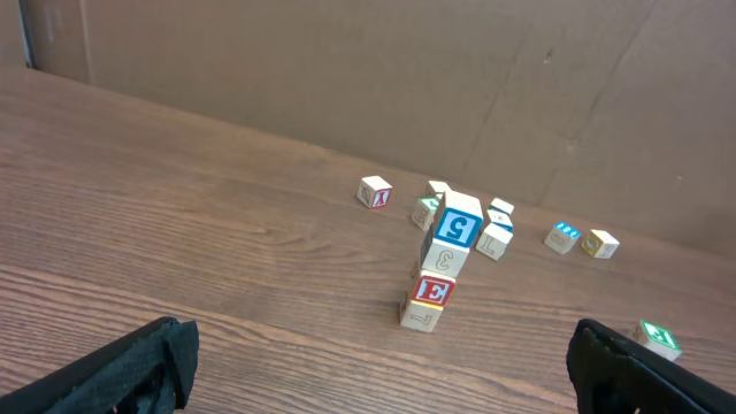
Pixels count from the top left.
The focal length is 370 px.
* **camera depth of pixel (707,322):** 47 centimeters.
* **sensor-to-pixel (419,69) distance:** 56 centimeters.
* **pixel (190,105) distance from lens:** 62 centimeters.
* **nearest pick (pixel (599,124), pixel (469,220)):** Pixel (469,220).
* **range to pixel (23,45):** 60 centimeters.
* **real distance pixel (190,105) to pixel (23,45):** 28 centimeters.
